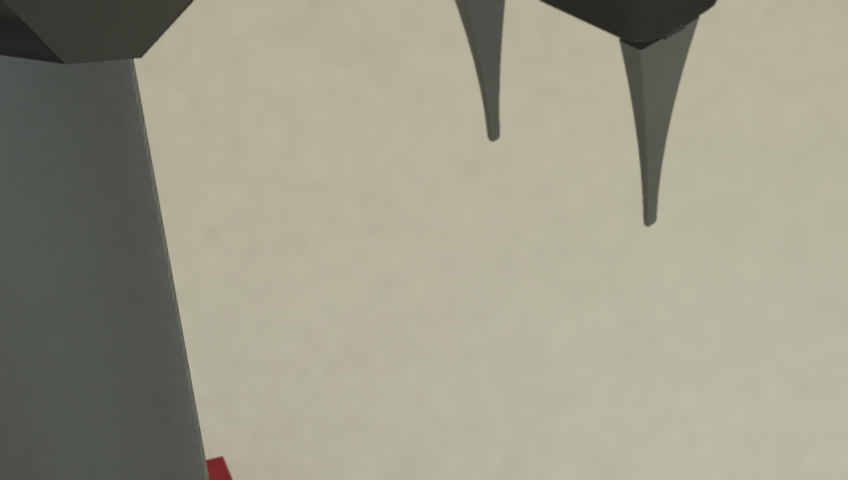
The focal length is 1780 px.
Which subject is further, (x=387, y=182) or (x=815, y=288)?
(x=387, y=182)

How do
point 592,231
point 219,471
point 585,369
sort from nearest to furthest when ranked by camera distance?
1. point 219,471
2. point 585,369
3. point 592,231

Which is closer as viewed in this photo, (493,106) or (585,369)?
(493,106)

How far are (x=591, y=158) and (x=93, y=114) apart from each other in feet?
2.623

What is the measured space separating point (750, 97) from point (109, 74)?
87.6 cm

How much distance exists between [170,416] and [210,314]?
62.4cm

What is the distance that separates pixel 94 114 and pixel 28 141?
1.3cm

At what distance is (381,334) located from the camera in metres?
0.905

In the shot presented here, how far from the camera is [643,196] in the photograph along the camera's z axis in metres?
0.753

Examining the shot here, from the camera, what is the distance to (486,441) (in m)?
0.834

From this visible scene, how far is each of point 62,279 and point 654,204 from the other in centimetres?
51.5

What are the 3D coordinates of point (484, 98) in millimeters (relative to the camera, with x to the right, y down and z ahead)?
(28, -64, 809)

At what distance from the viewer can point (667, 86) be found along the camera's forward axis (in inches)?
28.25

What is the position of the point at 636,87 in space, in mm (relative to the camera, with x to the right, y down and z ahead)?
(85, -61, 709)

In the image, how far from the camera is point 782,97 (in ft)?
3.602

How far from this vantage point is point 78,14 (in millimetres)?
216

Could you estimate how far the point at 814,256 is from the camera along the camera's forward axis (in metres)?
0.954

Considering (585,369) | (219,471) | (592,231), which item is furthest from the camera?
(592,231)

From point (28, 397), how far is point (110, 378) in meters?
0.015

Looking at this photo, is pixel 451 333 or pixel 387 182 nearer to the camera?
pixel 451 333

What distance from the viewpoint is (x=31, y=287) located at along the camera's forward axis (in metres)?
0.260

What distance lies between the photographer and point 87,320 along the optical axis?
0.272 metres

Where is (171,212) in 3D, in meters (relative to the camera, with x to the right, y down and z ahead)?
(-0.143, -0.016, 1.004)
